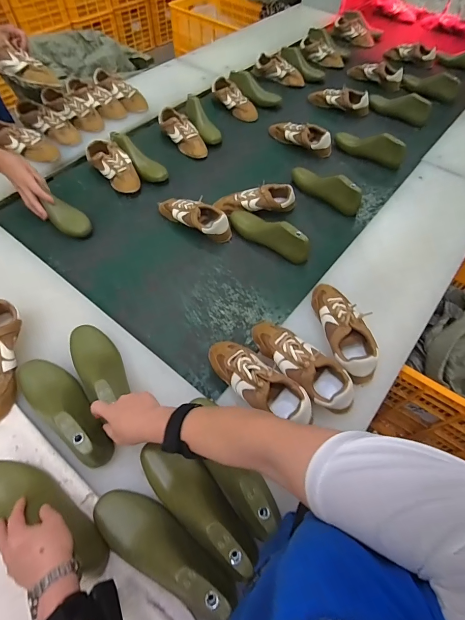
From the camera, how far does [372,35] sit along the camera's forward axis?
1.695 meters

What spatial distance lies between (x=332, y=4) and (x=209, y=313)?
2.031 metres

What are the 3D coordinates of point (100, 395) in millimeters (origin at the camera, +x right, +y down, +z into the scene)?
(-213, 138, 531)

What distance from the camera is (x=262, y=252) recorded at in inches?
34.63

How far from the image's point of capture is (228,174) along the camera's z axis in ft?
3.045

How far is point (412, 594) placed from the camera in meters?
0.179

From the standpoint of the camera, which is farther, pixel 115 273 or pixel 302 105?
pixel 302 105

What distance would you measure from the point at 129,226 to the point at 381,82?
1.272 meters

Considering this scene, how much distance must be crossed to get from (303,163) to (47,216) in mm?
841

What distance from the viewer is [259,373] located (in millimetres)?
576

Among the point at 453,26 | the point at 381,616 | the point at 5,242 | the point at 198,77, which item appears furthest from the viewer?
the point at 453,26

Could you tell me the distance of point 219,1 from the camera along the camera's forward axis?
6.882ft

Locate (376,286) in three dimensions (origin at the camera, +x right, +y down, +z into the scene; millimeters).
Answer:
(311, -51, 711)

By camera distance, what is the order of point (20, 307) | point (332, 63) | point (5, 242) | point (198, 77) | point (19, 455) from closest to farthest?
point (19, 455) < point (20, 307) < point (5, 242) < point (198, 77) < point (332, 63)

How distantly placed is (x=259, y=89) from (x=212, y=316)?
0.970 metres

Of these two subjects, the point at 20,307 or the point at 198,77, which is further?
the point at 198,77

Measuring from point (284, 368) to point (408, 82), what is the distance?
1454 mm

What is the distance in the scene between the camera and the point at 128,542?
0.455 m

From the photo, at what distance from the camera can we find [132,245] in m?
0.894

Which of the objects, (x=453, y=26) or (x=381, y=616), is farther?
(x=453, y=26)

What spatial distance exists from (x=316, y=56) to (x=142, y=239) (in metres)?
1.277

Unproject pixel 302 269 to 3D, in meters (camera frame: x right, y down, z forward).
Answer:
(0.187, -0.109, 0.876)

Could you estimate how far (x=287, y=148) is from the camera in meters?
1.127
